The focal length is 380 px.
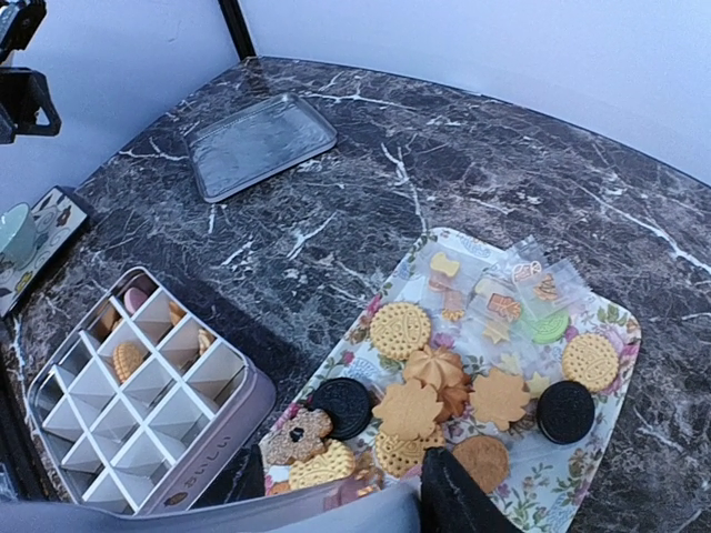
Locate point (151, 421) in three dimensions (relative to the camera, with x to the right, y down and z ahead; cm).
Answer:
(-14.0, 11.2, 23.6)

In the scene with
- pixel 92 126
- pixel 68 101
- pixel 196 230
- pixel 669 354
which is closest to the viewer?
pixel 669 354

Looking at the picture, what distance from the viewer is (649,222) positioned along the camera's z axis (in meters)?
0.313

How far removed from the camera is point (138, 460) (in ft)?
0.767

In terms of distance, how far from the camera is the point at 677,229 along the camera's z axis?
0.988ft

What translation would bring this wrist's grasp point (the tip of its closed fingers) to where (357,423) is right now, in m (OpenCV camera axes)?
(0.008, 0.055, 0.152)

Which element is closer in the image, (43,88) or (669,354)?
(669,354)

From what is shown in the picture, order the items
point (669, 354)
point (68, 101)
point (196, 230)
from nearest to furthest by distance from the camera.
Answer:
1. point (669, 354)
2. point (196, 230)
3. point (68, 101)

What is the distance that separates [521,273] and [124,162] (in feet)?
2.028

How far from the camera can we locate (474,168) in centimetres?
39.8

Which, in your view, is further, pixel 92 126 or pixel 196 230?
pixel 92 126

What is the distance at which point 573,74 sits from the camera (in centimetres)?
39.1

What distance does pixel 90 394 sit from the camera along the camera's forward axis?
0.899 ft

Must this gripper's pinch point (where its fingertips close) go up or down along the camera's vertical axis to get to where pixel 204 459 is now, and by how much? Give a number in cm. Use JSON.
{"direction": "down", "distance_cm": 8.2}

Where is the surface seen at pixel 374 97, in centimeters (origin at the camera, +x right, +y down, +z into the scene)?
(4.3, -24.9, 51.9)

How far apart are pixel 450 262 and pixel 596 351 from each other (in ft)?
0.468

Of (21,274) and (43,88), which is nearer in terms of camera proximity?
(43,88)

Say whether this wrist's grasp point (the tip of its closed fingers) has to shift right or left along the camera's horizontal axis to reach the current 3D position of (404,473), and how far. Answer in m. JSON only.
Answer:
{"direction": "right", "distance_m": 0.039}

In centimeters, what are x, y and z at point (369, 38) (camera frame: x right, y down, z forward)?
(4.0, -38.3, 55.7)

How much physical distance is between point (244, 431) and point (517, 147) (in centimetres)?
41.3

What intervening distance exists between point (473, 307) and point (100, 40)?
0.732m

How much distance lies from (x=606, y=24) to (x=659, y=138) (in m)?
0.165

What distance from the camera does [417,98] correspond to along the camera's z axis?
500mm

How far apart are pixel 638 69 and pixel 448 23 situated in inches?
10.56

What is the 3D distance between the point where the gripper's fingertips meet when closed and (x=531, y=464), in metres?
0.196

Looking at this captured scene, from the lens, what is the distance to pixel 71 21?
443 millimetres

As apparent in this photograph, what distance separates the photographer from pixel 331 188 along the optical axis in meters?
0.416
